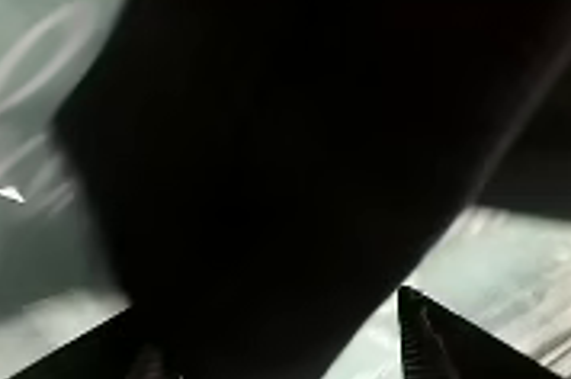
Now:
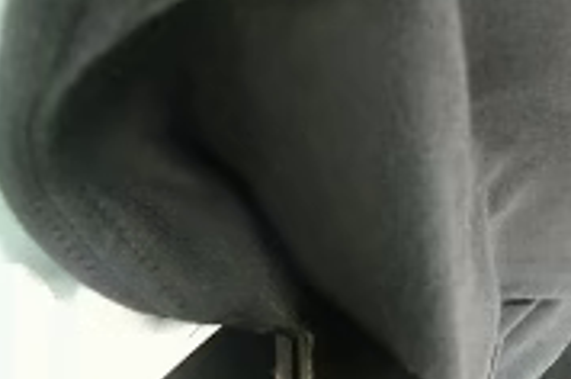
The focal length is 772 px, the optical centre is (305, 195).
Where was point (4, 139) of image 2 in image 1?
out of view
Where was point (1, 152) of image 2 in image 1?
out of view
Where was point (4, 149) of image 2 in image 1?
out of view
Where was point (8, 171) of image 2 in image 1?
out of view
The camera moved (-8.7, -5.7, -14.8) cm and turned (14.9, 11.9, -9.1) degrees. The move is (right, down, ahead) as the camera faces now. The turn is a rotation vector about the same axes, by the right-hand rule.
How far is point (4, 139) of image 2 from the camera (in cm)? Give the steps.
Match in image 1: out of view, so can't triangulate
Depth by eye ≈ 11.8 cm
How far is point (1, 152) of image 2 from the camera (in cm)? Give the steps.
Match in image 1: out of view, so can't triangulate
Depth by eye ≈ 11.8 cm
